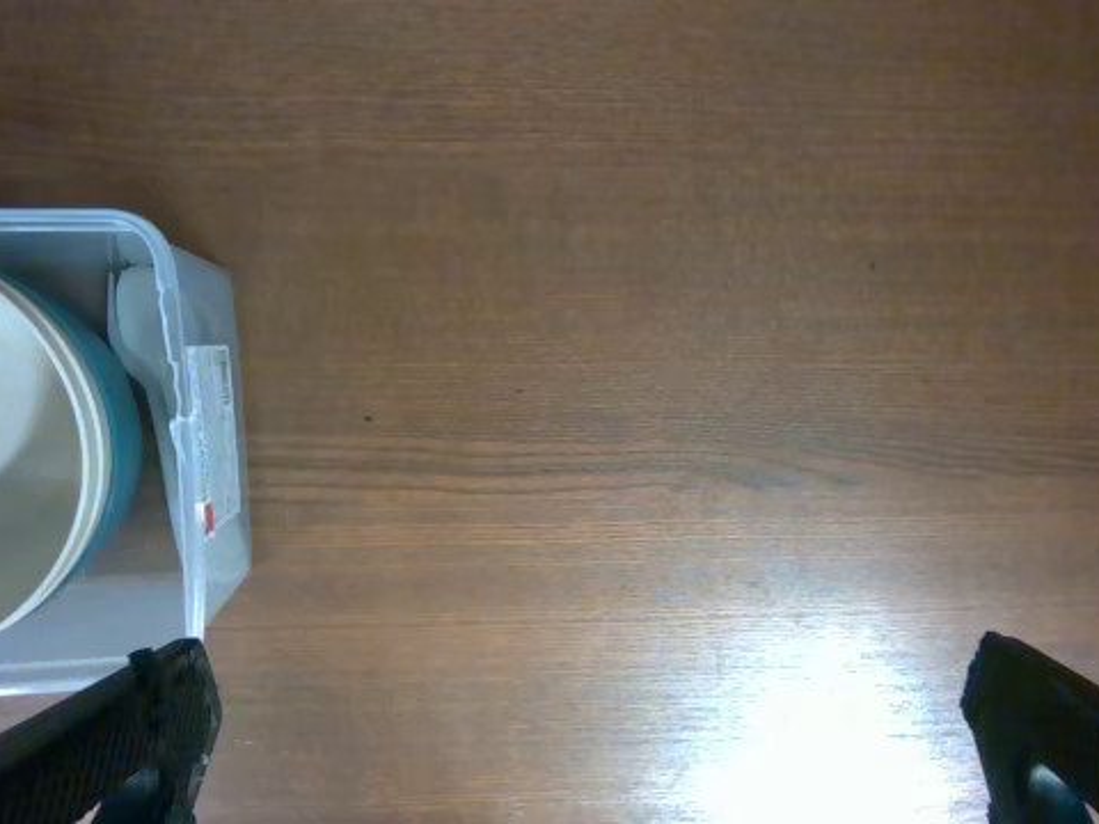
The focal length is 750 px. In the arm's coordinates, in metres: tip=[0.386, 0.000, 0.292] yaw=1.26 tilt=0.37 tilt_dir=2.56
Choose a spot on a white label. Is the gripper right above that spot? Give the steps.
White label: pixel (207, 358)
Spot straight below the gripper: (520, 434)
Error right in the image ≈ -0.138 m
Error up in the image ≈ 0.040 m
Image right, in the arm's axes = (cos(yaw), sin(yaw)) = (cos(1.26), sin(1.26)) = (0.306, 0.952)
Image up, in the arm's axes = (-sin(yaw), cos(yaw)) = (-0.952, 0.306)
Move = error right × image right + error up × image up = -0.138 × (0.306, 0.952) + 0.040 × (-0.952, 0.306) = (-0.080, -0.119) m
New position = tip + move = (0.386, 0.000) + (-0.080, -0.119) = (0.306, -0.119) m
Length of the move = √((-0.080)² + (-0.119)²) = 0.143 m
Lined up (within 0.02 m)? 0.143 ≥ 0.02, so no
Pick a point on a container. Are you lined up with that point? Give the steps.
Container: pixel (90, 255)
Spot straight below the gripper: (520, 434)
Error right in the image ≈ -0.214 m
Error up in the image ≈ 0.091 m
Image right, in the arm's axes = (cos(yaw), sin(yaw)) = (cos(1.26), sin(1.26)) = (0.306, 0.952)
Image up, in the arm's axes = (-sin(yaw), cos(yaw)) = (-0.952, 0.306)
Move = error right × image right + error up × image up = -0.214 × (0.306, 0.952) + 0.091 × (-0.952, 0.306) = (-0.152, -0.176) m
New position = tip + move = (0.386, 0.000) + (-0.152, -0.176) = (0.234, -0.176) m
Length of the move = √((-0.152)² + (-0.176)²) = 0.233 m
Lined up (within 0.02 m)? 0.233 ≥ 0.02, so no
